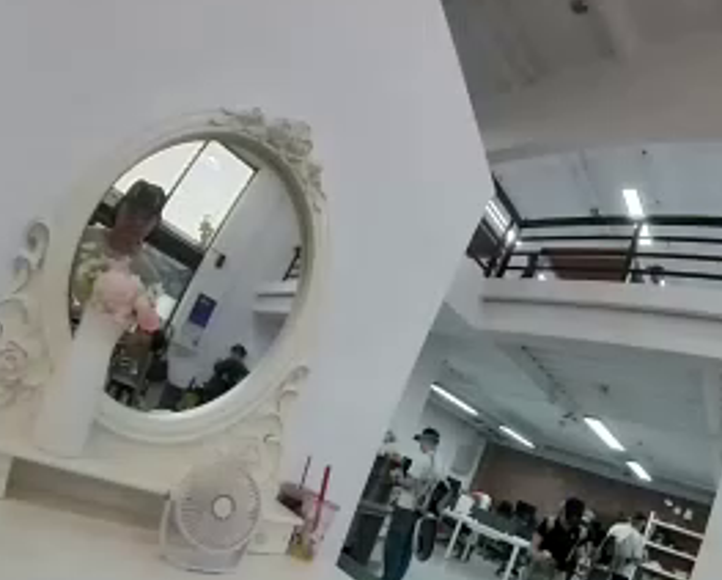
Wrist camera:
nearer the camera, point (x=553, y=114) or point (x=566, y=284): point (x=566, y=284)
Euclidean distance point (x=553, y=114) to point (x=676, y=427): 3.55 m
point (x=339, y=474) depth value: 1.09 m
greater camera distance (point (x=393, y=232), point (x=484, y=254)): point (x=484, y=254)
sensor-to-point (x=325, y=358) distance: 1.08 m
